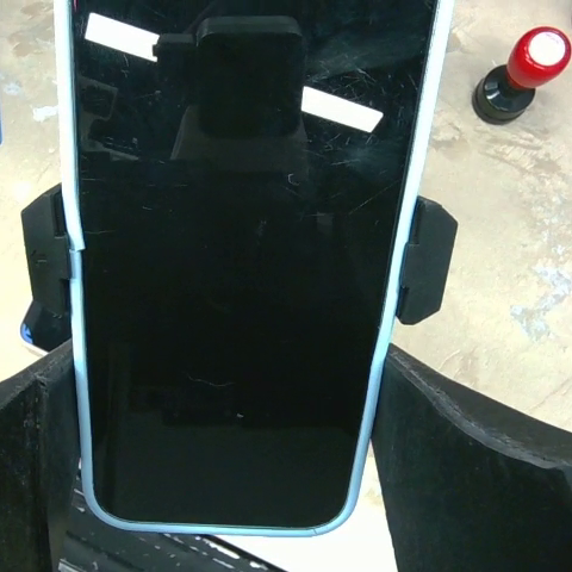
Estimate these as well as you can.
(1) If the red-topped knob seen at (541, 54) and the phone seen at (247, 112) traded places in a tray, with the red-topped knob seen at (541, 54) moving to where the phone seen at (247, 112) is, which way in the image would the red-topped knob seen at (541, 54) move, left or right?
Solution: left
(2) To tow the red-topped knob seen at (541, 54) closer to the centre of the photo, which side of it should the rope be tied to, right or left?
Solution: left
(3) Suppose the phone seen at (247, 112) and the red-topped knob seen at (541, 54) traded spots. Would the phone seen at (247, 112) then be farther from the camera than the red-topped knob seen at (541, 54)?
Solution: yes
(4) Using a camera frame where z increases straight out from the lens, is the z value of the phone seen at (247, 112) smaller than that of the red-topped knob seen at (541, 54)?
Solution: yes
